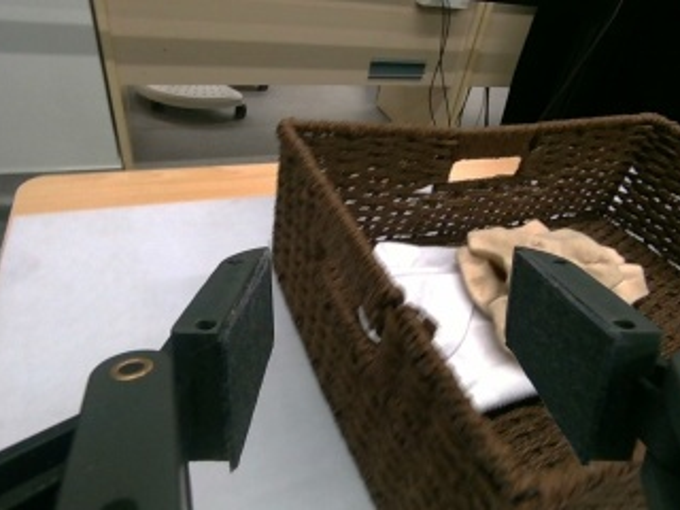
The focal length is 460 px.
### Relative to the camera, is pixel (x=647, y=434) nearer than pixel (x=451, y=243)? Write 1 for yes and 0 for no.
1

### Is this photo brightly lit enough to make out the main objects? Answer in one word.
Yes

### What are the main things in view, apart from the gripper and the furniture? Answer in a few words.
Brown woven basket, white cloth, beige cloth

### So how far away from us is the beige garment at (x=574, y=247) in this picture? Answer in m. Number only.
0.378

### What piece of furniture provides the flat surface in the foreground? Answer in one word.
Table

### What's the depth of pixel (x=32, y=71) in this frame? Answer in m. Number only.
1.200

